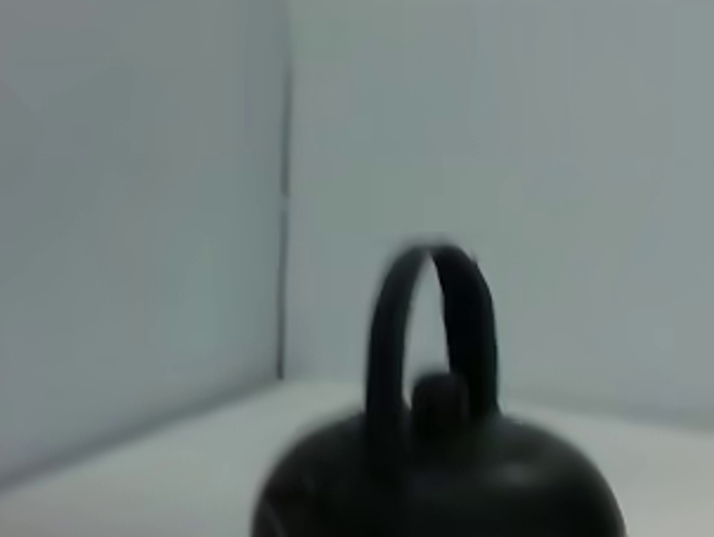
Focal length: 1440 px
Input: What depth does the camera see the spot at (x=651, y=8) at, in cm? A rough figure will do.
Output: 89 cm.
Input: Depth to the spot at (x=674, y=514), please. (Unit: cm) A rough figure will do.
Output: 73 cm.
Input: How much distance separates the camera from the spot at (x=131, y=256), in cm? A rough figure will do.
Output: 82 cm.
Input: Which is nearer to us in this shot, the spot at (x=549, y=516) or the spot at (x=202, y=431)?
Output: The spot at (x=549, y=516).
